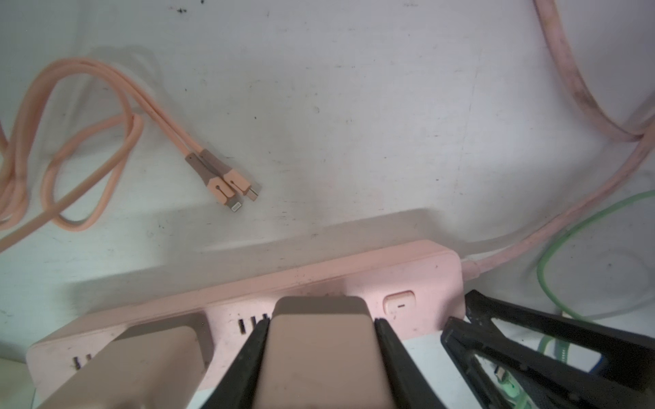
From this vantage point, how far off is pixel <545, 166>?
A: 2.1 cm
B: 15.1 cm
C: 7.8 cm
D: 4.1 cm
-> B
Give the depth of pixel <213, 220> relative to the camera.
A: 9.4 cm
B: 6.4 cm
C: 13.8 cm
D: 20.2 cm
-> C
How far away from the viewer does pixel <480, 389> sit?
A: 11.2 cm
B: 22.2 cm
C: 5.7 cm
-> A
